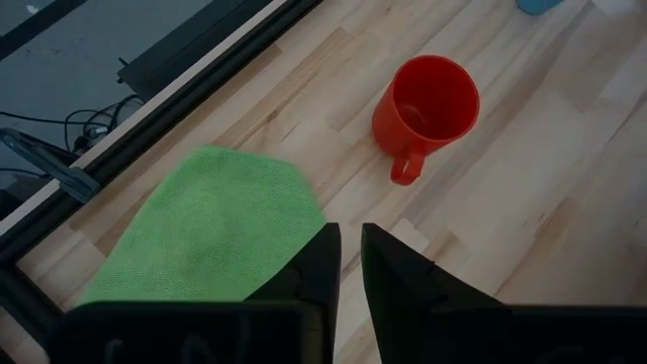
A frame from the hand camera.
[request] For the shortest reach from an image edge to the red mug, should the arm enter from the left or right edge?
[reply] right
[request] From the camera's view, is it false that the red mug is to the right of the gripper?
[reply] no
